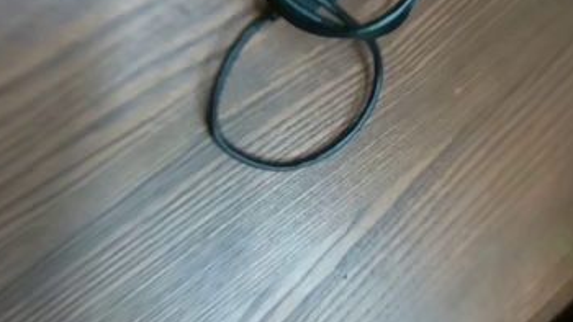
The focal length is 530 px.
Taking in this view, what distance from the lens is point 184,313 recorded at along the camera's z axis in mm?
281

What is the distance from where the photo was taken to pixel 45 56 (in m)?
0.231

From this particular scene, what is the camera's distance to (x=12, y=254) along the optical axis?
245 mm

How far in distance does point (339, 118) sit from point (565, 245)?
228 millimetres

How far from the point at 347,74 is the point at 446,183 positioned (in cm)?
10.0

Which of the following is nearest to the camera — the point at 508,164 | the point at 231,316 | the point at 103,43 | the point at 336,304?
the point at 103,43

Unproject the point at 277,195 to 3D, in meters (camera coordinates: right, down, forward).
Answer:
(-0.004, 0.018, 0.284)

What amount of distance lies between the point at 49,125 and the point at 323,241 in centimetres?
14.9

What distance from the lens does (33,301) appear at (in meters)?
0.252

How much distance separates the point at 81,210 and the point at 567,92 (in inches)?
12.02

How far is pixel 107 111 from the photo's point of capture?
24.5 centimetres

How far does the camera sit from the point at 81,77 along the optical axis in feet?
0.780

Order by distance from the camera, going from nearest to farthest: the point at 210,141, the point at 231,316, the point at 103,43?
the point at 103,43, the point at 210,141, the point at 231,316

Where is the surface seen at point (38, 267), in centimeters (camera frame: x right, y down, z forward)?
(-11.1, 4.8, 25.0)

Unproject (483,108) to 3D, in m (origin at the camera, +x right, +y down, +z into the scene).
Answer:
(0.123, -0.033, 0.322)

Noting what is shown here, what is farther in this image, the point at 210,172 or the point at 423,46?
the point at 423,46

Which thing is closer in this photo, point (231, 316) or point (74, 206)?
point (74, 206)

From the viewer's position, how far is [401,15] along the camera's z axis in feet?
0.846

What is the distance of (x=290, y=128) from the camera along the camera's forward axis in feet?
0.912

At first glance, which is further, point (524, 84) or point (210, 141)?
point (524, 84)

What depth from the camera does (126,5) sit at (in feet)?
0.779

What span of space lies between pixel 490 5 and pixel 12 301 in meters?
0.291

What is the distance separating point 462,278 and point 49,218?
25.5cm
